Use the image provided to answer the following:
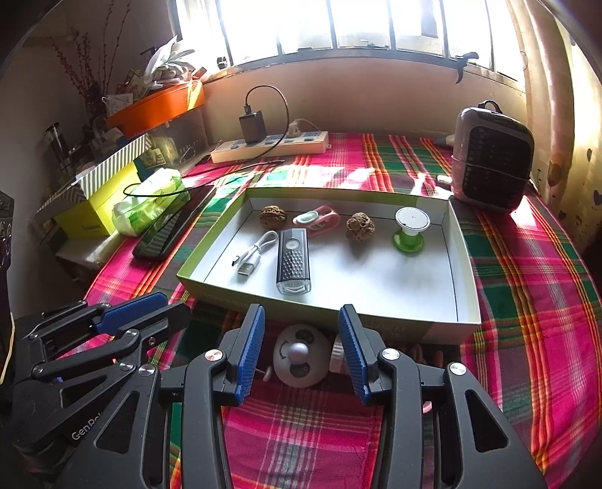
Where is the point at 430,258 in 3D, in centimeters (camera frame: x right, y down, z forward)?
(12.7, 0.6, 19.8)

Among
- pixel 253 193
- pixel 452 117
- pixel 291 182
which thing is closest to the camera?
pixel 253 193

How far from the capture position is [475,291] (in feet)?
0.418

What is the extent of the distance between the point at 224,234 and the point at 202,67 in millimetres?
516

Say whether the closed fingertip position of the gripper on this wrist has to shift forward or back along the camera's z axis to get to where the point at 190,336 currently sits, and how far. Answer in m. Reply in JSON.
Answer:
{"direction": "forward", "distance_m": 0.049}

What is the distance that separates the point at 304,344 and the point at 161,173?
378 mm

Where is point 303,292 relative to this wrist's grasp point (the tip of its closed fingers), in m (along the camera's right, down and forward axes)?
(0.003, -0.003, 0.059)

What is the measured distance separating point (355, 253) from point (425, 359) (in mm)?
118

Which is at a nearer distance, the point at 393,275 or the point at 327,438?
the point at 327,438

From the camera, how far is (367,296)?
0.183 metres

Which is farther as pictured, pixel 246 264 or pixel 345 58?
pixel 345 58

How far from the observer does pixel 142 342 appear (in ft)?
0.307

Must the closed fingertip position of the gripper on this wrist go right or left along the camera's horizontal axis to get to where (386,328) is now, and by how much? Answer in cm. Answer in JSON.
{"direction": "right", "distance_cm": 5.6}

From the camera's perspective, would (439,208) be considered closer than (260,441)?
No

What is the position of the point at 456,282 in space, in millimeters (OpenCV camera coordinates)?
(137, 26, 167)

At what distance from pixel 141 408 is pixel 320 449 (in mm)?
116

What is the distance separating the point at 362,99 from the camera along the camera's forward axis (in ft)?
1.481

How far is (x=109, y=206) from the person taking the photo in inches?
12.94

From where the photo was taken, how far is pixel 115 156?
29.9 centimetres

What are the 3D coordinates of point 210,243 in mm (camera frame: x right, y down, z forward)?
(-90, -9, 223)

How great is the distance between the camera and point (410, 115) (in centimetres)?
44.2

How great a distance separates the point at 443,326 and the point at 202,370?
0.136 metres

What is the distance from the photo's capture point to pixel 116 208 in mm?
280

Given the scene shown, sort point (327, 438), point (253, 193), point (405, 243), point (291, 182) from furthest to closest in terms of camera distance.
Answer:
point (291, 182), point (253, 193), point (405, 243), point (327, 438)

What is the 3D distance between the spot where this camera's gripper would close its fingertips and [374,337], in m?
0.050

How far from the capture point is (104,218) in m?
0.320

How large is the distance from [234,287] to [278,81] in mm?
524
